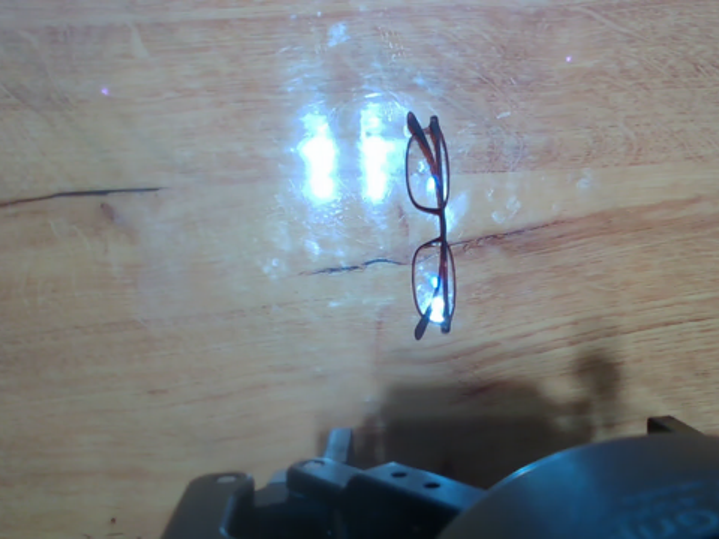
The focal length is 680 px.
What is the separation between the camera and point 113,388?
43.5 centimetres

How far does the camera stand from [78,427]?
436 mm

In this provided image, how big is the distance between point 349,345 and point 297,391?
0.146ft

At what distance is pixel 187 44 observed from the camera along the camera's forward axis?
1.405 ft

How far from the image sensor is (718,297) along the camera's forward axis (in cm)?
42.0

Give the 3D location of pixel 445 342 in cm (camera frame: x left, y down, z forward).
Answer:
(-5.5, 4.6, 42.7)

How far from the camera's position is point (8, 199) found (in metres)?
0.434

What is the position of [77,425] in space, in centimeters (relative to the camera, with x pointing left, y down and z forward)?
(17.9, 9.9, 43.6)

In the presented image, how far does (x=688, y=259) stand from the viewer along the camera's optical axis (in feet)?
1.380

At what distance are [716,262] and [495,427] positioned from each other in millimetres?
173

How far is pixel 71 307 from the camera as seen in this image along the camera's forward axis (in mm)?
435

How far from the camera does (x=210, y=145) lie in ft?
1.409

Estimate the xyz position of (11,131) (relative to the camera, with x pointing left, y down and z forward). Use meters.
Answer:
(0.218, -0.087, 0.433)

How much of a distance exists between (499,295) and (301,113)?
0.556 ft

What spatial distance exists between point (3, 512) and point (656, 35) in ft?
1.672

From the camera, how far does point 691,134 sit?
41.9 cm

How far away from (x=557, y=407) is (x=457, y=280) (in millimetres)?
103

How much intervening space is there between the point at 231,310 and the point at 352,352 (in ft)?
0.267
